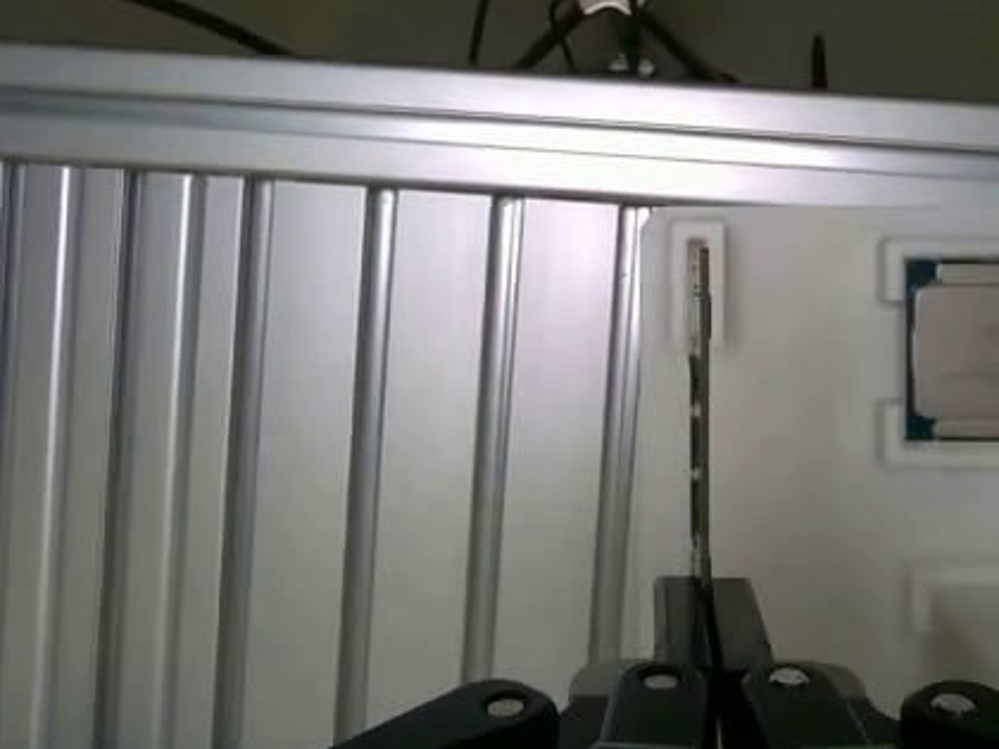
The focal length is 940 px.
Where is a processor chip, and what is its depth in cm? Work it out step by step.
Pixel: (983, 317)
Opposite edges: (985, 260), (985, 438)
Size in pixels = 438 - 260 = 178 px
Real size ≈ 5.1 cm
Depth = focal length · real size / size in pixels = 940 · 5.1 / 178 = 26.9 cm
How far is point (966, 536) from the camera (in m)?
0.28
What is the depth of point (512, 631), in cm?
29.1
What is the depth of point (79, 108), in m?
0.30
